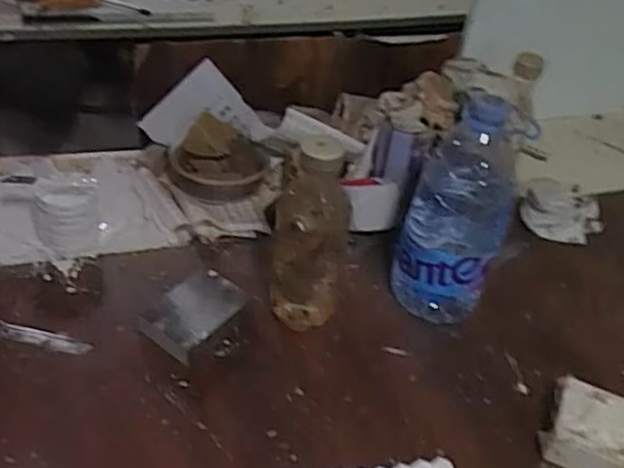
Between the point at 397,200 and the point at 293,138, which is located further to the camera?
the point at 293,138

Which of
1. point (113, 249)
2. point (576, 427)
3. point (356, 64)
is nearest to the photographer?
point (576, 427)

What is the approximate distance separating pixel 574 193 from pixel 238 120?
546mm

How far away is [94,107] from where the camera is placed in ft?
8.567

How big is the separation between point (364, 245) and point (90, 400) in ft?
1.307

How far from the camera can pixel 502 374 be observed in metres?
0.736

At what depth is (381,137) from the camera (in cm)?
103.0

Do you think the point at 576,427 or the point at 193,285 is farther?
the point at 193,285

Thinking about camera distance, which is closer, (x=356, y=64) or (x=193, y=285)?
(x=193, y=285)

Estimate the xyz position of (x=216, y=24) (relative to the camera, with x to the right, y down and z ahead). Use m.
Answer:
(-0.284, -0.624, 2.017)

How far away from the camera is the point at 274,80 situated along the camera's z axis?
1.246m

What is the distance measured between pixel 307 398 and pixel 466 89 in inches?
22.93

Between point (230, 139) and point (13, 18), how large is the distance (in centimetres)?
88.5

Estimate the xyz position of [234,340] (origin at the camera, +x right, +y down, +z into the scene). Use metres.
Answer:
(-0.085, 0.117, 0.742)

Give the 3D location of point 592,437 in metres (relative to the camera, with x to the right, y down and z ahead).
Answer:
(0.262, 0.190, 0.633)

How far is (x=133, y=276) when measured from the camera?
2.698 ft

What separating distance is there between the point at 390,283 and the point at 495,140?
21.9 cm

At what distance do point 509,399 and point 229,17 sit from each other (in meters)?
1.626

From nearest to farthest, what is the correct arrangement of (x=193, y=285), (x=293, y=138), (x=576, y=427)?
(x=576, y=427)
(x=193, y=285)
(x=293, y=138)

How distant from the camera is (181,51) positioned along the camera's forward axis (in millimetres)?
1168

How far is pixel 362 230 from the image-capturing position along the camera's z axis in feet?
3.040

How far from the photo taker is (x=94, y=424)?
0.647 meters

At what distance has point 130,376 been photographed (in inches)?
27.02
